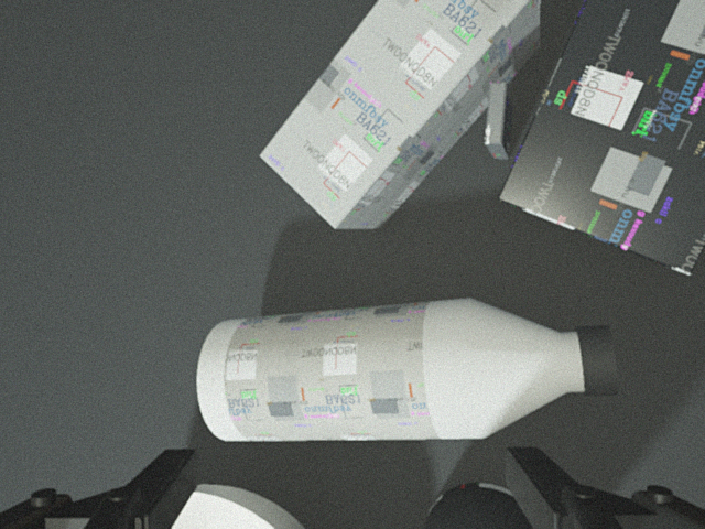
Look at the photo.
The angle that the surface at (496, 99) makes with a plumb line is 88°.
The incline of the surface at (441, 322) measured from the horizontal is 52°.
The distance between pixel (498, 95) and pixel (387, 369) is 4.8 inches.
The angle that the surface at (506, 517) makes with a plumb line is 0°.
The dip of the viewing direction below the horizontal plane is 71°.
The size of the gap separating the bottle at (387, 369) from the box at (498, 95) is 2.7 inches.
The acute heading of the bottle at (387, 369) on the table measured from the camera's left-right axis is 8°.
